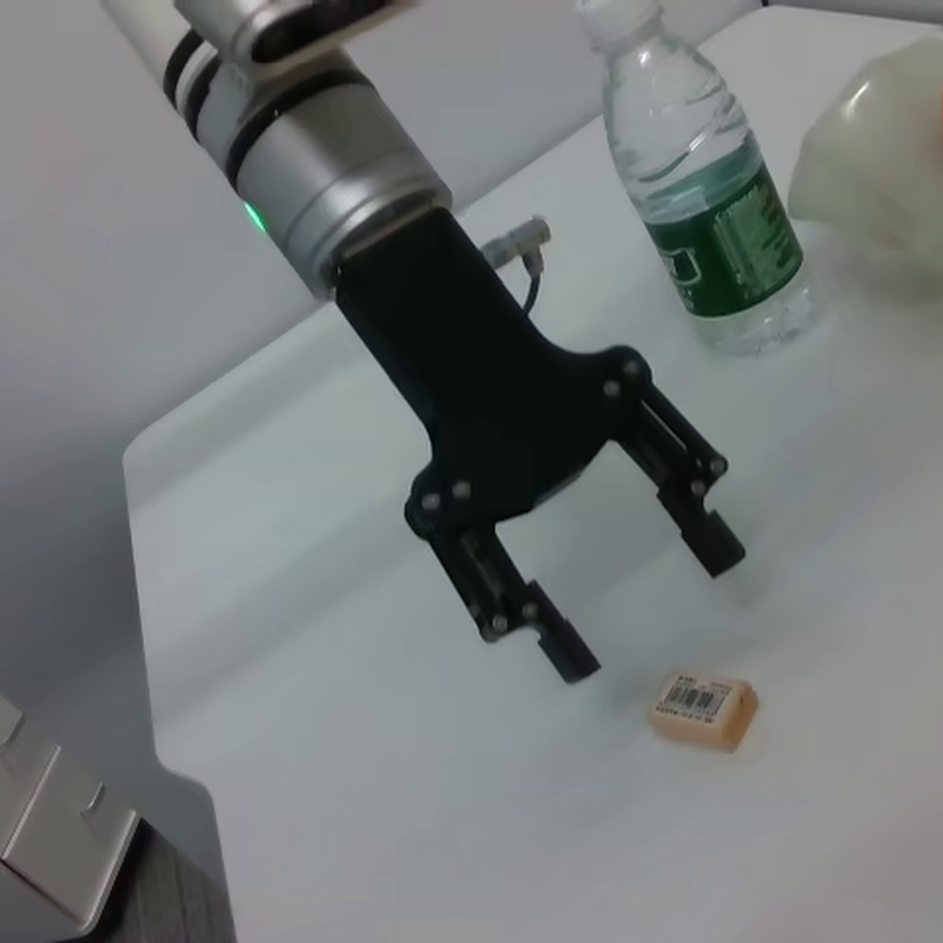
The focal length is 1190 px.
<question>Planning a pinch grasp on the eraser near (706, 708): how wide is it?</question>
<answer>roughly 23 millimeters</answer>
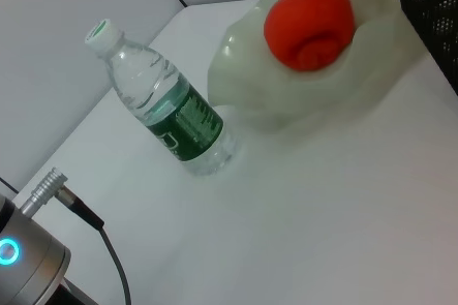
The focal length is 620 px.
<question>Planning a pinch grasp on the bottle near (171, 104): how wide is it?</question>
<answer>roughly 59 millimeters</answer>
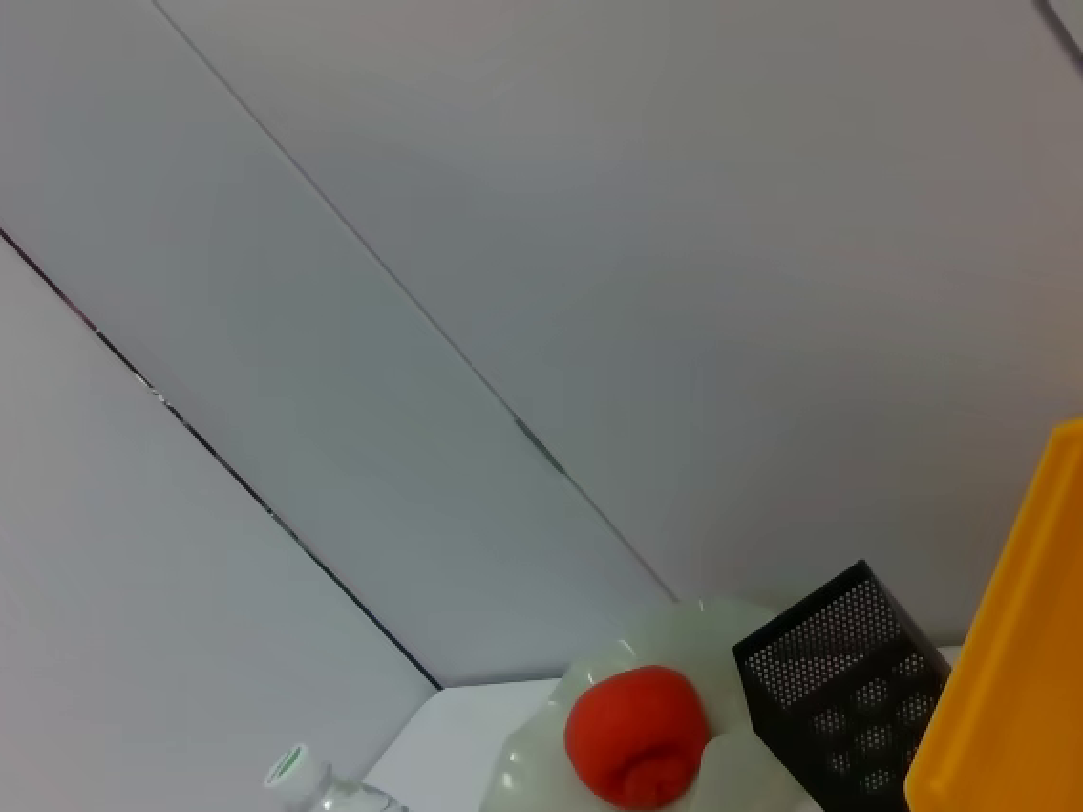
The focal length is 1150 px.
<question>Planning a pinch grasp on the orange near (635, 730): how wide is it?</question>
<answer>roughly 83 millimeters</answer>
